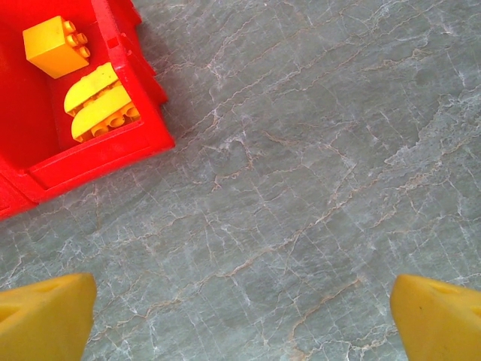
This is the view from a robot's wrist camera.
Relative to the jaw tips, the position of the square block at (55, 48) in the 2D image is higher.
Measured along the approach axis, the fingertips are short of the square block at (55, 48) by 20.6 cm.
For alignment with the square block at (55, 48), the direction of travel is left.
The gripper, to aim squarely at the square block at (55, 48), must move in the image up.
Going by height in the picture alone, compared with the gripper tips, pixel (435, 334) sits lower.
